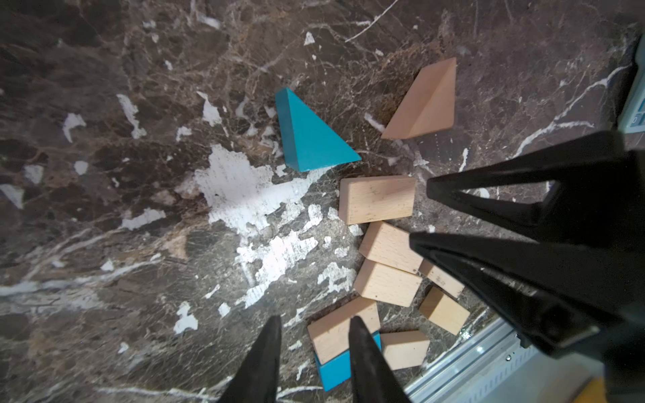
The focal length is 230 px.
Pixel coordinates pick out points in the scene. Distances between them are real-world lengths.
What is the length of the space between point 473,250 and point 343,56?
0.129 meters

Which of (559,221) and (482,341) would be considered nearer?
(559,221)

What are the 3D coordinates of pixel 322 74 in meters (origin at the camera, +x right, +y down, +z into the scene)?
(0.004, -0.076, 0.144)

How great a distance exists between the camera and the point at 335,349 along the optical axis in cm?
18.6

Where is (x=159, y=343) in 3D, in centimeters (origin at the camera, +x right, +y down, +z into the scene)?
(-10.1, 8.7, 14.7)

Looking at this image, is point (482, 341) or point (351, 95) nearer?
point (351, 95)

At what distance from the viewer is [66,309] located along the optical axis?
12.4cm

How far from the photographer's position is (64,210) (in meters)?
0.113

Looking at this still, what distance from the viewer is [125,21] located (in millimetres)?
105

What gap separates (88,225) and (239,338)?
116mm

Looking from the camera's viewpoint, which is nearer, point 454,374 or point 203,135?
point 203,135

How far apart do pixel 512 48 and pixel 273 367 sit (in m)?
0.286

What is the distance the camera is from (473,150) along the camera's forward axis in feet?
0.694

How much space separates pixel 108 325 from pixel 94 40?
0.143 metres

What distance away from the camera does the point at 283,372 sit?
191mm

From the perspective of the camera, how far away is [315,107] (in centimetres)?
14.7

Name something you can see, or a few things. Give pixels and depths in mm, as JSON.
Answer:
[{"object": "tan triangle", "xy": [424, 104], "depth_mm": 146}, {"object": "blue rectangle", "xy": [335, 369], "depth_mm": 193}, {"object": "blue triangle", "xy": [311, 139], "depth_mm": 120}]
